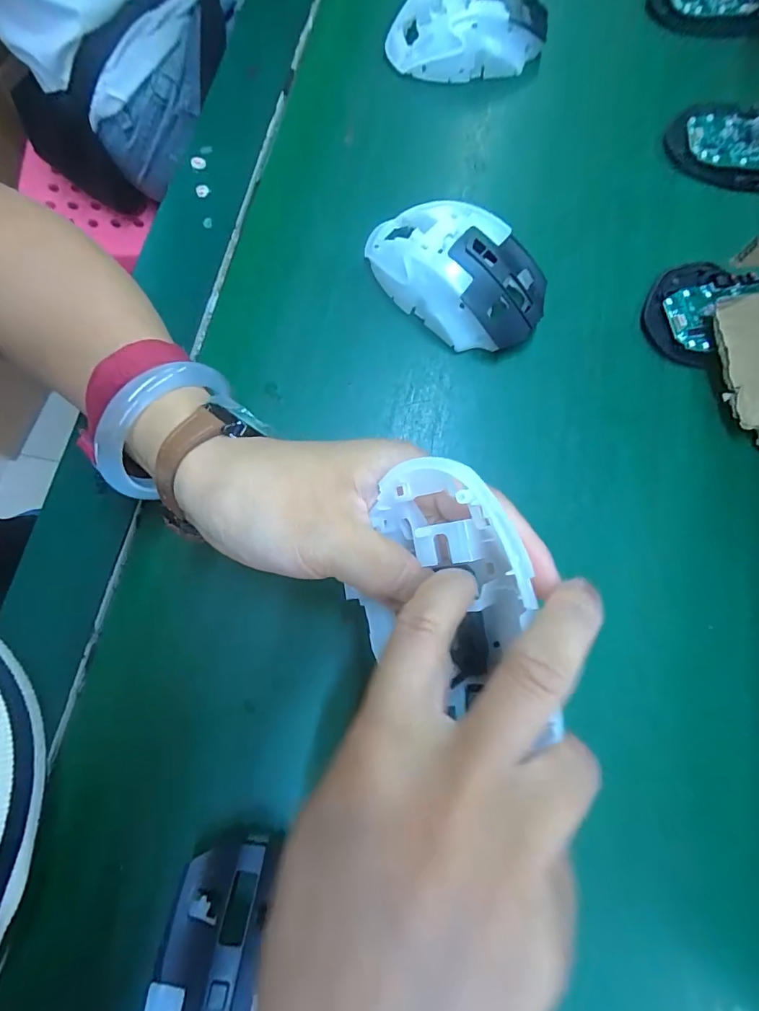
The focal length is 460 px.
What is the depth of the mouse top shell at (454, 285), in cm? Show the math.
Edges: (374, 276), (544, 276)
Actual size ≈ 10.3 cm
Size in the image = 544 - 374 = 170 px
Depth = focal length × actual size / size in the image = 460 × 10.3 / 170 = 27.9 cm
